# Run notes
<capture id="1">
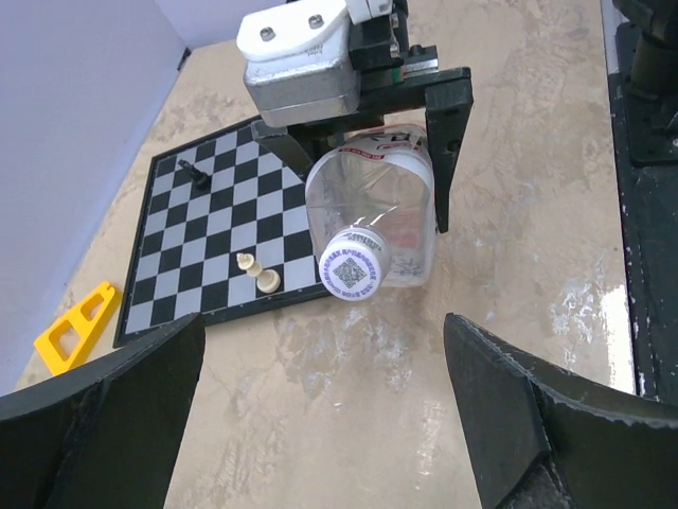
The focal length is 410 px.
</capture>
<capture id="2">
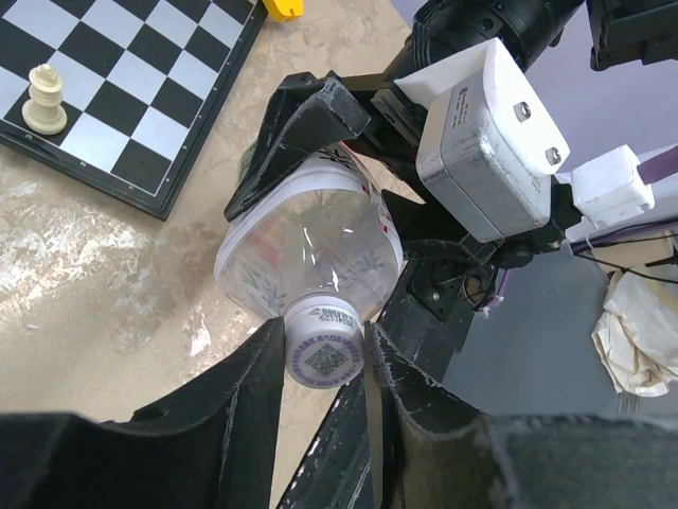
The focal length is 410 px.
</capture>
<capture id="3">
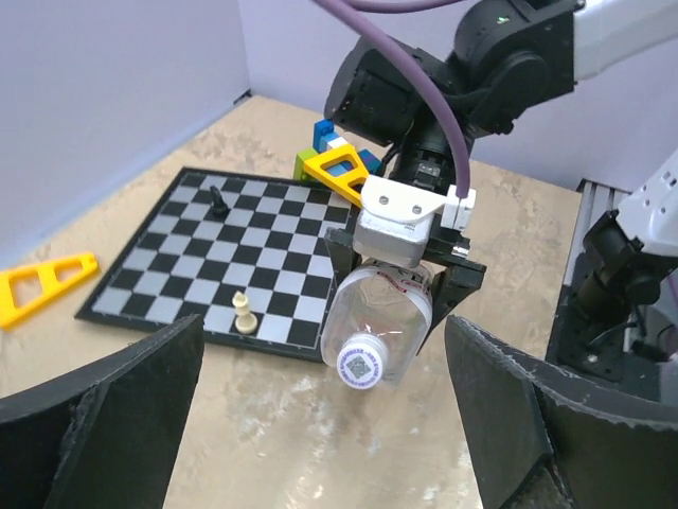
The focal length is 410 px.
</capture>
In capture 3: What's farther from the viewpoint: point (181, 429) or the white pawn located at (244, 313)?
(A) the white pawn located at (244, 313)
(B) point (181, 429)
(A) the white pawn located at (244, 313)
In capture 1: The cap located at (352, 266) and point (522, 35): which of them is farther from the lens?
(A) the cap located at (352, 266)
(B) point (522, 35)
(B) point (522, 35)
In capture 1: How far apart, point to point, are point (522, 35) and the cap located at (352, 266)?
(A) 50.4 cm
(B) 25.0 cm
(A) 50.4 cm
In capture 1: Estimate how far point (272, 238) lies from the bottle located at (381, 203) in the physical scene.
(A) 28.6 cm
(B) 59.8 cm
(A) 28.6 cm
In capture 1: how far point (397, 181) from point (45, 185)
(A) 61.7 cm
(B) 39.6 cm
(A) 61.7 cm
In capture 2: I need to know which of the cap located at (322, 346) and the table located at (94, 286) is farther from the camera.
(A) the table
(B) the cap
(A) the table
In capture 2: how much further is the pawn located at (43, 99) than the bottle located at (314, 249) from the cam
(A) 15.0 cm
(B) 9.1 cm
(B) 9.1 cm
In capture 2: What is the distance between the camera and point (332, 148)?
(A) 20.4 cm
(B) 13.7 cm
(A) 20.4 cm
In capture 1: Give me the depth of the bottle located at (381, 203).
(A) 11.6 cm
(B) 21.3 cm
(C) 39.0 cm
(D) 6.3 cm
(B) 21.3 cm
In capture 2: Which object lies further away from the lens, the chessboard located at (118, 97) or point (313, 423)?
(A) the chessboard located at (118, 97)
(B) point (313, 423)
(B) point (313, 423)
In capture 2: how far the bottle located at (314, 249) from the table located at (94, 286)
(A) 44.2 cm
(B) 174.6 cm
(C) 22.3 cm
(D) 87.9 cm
(C) 22.3 cm
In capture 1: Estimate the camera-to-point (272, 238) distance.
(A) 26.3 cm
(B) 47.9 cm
(B) 47.9 cm
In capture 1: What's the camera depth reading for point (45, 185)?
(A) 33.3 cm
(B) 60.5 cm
(B) 60.5 cm
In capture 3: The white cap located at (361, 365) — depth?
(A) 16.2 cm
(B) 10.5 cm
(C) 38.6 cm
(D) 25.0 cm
(D) 25.0 cm
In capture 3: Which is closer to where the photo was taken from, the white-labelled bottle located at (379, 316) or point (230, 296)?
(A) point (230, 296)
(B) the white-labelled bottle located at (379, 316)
(B) the white-labelled bottle located at (379, 316)
